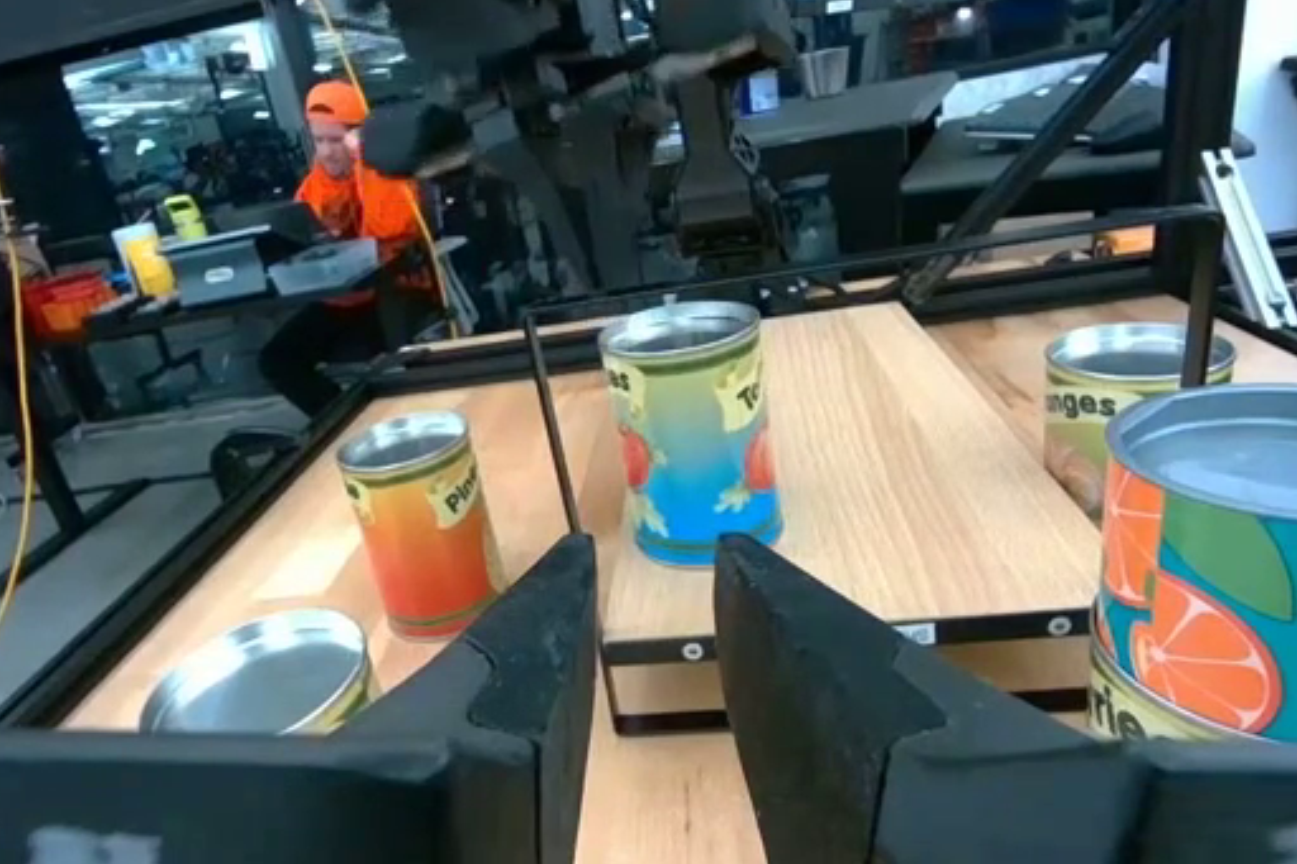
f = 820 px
- Would the centre of the photo get closer to the grey lid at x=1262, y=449 if the grey lid were nudged slightly leftward?
= yes
- What sign is the grey lid's horizontal offset from centre if leftward counts as positive, negative or positive?
= negative
